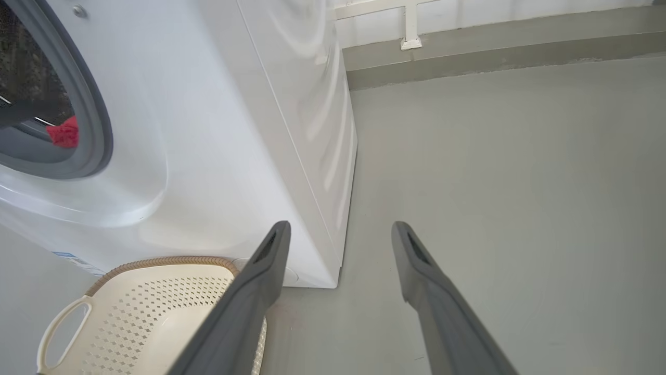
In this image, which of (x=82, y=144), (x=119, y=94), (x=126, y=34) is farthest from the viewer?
(x=82, y=144)

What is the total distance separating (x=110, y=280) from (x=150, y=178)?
240 mm

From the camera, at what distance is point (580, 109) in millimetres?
549

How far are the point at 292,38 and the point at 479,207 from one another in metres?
0.412

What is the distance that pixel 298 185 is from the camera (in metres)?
0.270

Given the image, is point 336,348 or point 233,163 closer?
point 233,163

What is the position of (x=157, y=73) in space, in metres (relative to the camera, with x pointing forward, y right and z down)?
(0.170, -0.118, -0.078)

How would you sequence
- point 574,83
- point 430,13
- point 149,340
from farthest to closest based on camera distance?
point 430,13 > point 574,83 > point 149,340

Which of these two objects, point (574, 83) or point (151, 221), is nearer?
point (151, 221)

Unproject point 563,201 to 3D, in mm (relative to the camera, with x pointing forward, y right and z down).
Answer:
(423, 401, 24)

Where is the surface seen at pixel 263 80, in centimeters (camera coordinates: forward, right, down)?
(20.2, -5.4, -8.5)

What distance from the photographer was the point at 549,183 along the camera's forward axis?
451mm

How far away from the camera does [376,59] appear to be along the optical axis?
2.669ft

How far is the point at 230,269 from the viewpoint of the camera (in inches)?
13.41

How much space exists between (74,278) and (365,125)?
0.825 meters

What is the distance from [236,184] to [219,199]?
1.50 inches

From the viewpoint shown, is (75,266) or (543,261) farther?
(75,266)

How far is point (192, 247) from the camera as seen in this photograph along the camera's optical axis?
0.369 m

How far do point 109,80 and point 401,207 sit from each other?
1.485 ft

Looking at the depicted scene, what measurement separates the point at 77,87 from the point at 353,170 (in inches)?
17.70

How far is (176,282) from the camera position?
0.417m

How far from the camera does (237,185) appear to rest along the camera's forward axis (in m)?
0.249

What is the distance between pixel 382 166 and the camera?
0.580 meters
